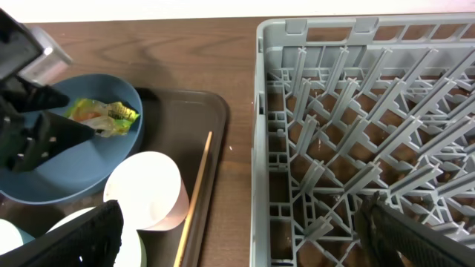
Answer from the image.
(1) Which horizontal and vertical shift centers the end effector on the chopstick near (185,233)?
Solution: Left 5.9 centimetres, down 15.6 centimetres.
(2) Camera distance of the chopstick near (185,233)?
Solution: 28.4 centimetres.
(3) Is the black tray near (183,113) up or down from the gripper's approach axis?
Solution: Down.
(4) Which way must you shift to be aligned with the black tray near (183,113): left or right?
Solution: Left.
